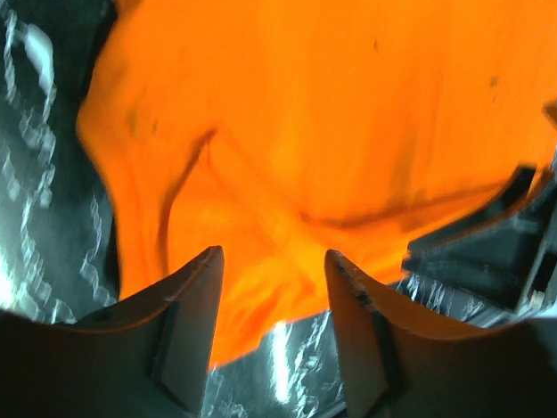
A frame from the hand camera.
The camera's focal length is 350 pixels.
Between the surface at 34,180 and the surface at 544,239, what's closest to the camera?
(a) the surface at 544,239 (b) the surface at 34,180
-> b
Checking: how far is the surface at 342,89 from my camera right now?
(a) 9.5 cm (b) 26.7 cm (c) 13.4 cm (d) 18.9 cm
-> b
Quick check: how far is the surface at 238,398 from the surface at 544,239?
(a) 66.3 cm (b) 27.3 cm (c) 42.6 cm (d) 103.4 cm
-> b
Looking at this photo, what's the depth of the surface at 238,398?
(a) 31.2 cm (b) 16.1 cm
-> a
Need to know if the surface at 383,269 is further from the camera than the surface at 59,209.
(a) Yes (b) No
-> a
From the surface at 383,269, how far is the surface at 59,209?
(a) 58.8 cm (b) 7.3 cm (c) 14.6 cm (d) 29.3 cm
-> d
